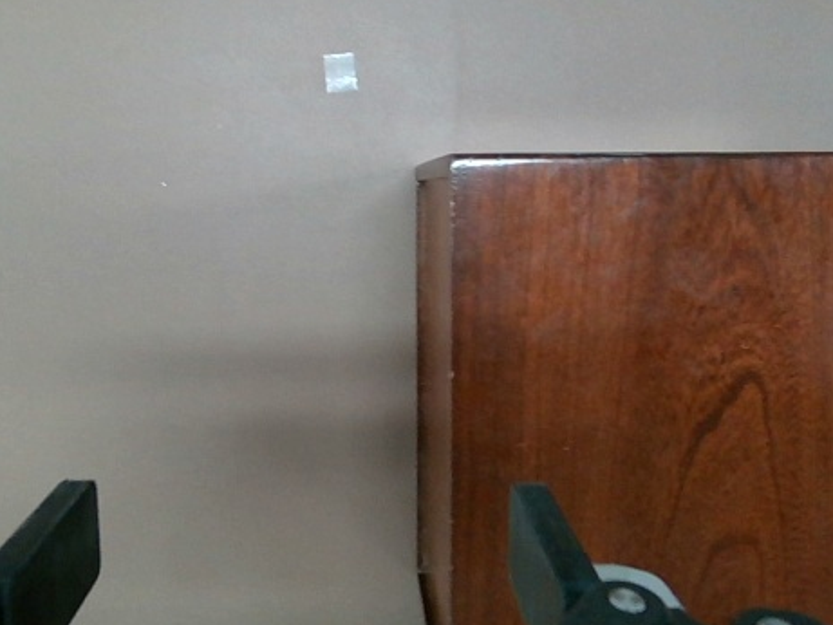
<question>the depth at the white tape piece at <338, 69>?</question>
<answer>55.3 centimetres.</answer>
